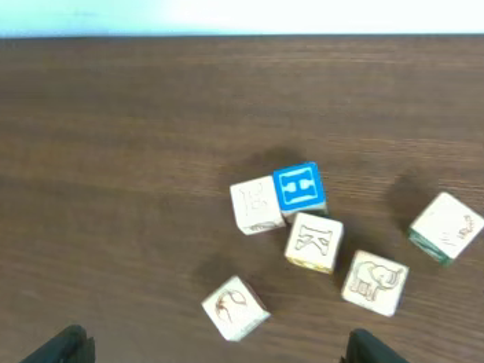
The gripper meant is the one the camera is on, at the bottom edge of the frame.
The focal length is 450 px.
### My fingers vs the blue-and-white block @ x=296, y=180: how far apart, left to right in mm? Number only. Count right as positive.
+54

### Camera-to-blue-and-white block @ x=296, y=180 range in mm? Number only.
304

